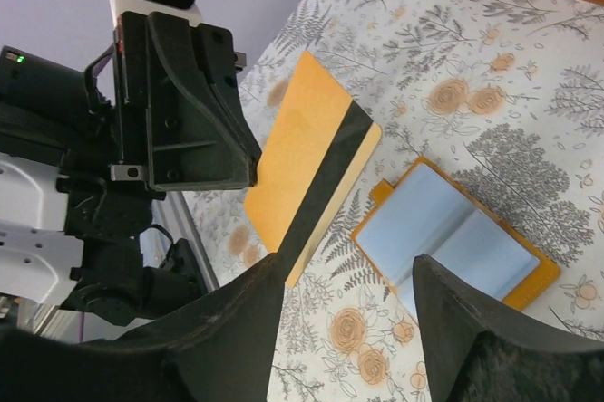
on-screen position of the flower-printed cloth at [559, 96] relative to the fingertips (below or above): above
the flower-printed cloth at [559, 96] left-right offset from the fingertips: 16 cm right
